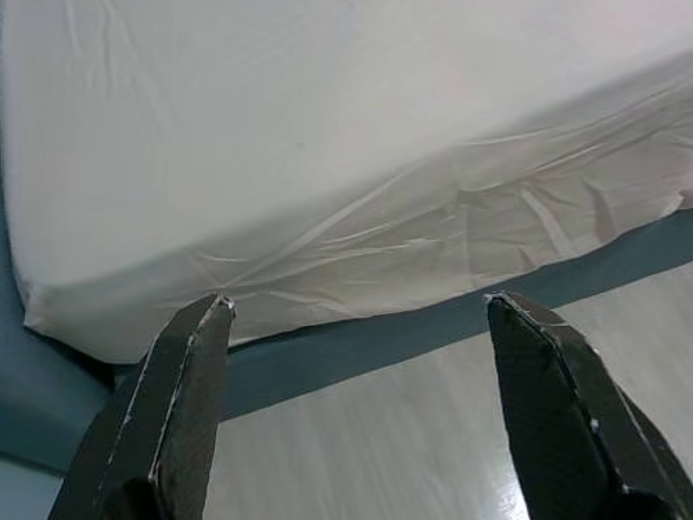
| depth of pixel (532, 36) | 54.6 cm |
| depth of pixel (54, 247) | 51.8 cm |
| depth of pixel (692, 318) | 86.3 cm |
| depth of pixel (194, 268) | 52.1 cm |
| depth of pixel (103, 178) | 55.4 cm |
| depth of pixel (323, 269) | 55.2 cm |
| pixel (50, 369) distance from viewpoint | 54.2 cm |
| true distance pixel (323, 269) to pixel (50, 369) | 28.3 cm |
